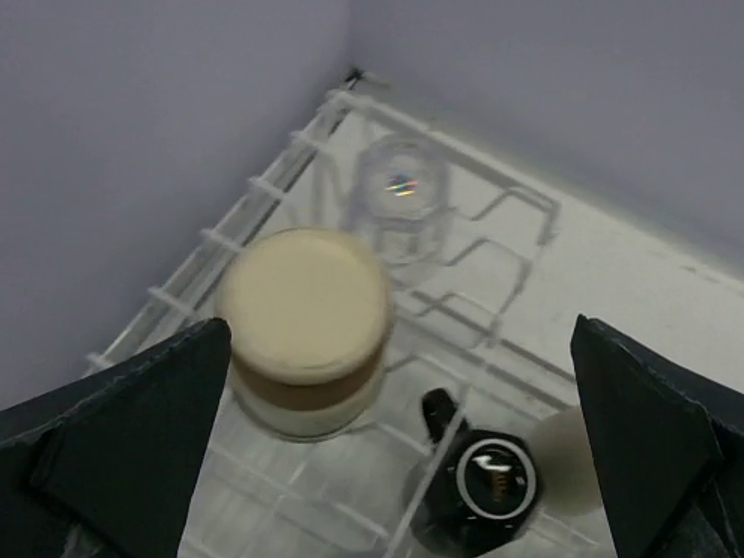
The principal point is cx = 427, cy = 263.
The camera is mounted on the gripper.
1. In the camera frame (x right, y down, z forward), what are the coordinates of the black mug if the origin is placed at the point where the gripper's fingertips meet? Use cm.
(4.1, 11.3, 19.8)
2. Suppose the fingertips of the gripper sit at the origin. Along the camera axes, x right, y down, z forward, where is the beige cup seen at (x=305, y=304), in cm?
(-3.8, -0.9, 7.4)
